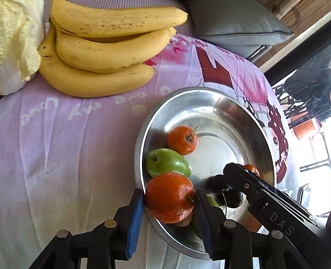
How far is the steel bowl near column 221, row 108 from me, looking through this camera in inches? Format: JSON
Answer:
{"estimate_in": 9.6}
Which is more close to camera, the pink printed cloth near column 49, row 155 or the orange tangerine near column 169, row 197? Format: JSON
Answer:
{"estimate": "orange tangerine"}
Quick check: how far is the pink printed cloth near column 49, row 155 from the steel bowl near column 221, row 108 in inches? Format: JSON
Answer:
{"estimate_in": 9.6}
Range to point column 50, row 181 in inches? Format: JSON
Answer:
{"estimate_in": 5.3}
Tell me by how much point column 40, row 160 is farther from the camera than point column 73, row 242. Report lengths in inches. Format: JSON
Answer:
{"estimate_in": 3.1}
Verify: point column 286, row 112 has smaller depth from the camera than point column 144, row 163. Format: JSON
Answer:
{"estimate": false}
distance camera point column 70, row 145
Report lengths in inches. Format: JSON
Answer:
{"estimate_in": 6.2}
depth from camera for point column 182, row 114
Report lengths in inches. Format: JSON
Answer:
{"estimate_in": 8.6}
